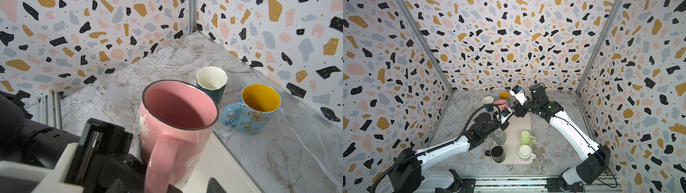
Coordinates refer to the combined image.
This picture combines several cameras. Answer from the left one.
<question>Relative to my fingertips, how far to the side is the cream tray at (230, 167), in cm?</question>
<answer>17.1 cm to the right.</answer>
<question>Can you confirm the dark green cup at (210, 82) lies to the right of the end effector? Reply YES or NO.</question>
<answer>YES</answer>
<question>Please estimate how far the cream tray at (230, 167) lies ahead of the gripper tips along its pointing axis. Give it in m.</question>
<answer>Around 0.202 m forward.</answer>
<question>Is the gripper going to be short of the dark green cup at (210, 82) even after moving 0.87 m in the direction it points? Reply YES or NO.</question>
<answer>NO</answer>
